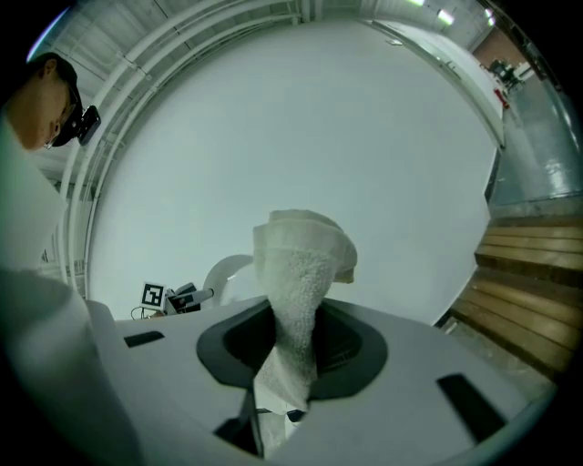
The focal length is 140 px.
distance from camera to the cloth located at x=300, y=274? Roughly 0.084 m.
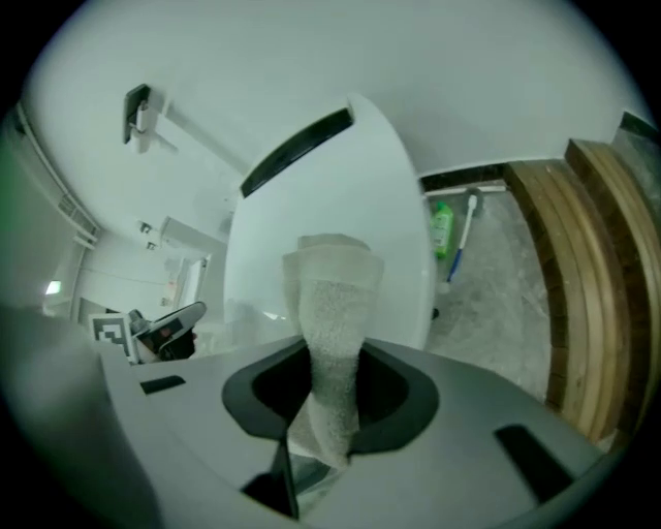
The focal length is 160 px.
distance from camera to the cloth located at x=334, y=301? Roughly 0.088 m.
